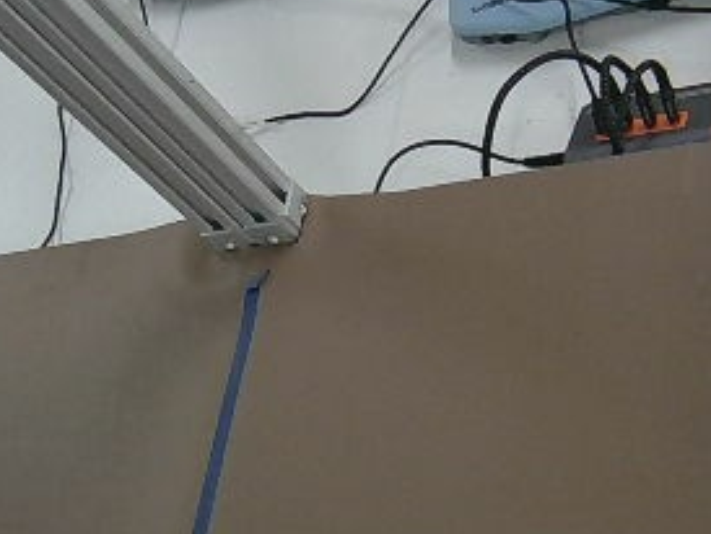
nearer of the spot at pixel (533, 200) and the spot at pixel (11, 441): The spot at pixel (533, 200).
camera range to the spot at pixel (128, 501): 0.70 meters.
lens-to-spot at pixel (94, 1) distance: 0.59 meters.
the spot at pixel (517, 309) distance from lens: 0.63 meters.
the spot at pixel (281, 480) distance from lens: 0.65 meters.
lens-to-spot at pixel (245, 434) distance: 0.68 meters.
